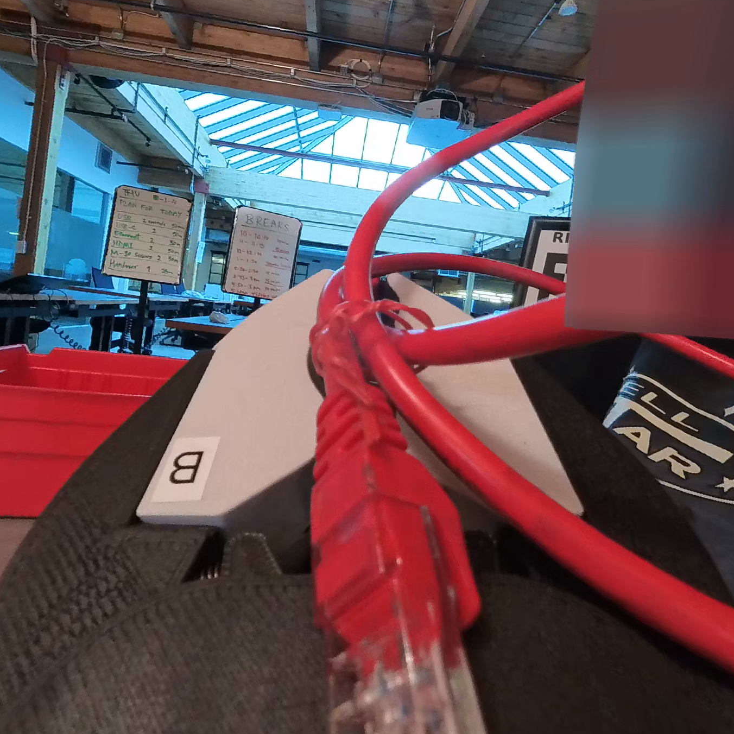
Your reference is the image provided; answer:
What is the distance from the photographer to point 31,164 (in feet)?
12.77

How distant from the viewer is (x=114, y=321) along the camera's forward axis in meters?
4.38

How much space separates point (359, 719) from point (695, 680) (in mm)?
36

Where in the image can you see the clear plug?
(407, 713)

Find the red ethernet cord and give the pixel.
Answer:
(548, 538)

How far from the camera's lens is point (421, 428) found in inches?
2.66

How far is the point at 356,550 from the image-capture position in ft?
0.17

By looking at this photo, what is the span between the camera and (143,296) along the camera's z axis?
1.55m

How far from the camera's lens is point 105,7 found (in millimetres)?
3688

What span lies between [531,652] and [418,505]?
0.02 metres

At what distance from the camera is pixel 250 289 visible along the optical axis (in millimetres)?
1579

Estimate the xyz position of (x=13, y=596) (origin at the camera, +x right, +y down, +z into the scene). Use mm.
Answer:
(-44, 28, 59)

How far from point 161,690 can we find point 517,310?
59 millimetres

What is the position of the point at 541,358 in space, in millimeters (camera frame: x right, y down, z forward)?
(147, -12, 371)

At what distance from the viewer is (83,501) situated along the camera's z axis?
6.8cm

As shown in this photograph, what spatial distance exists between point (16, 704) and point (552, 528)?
0.06 metres
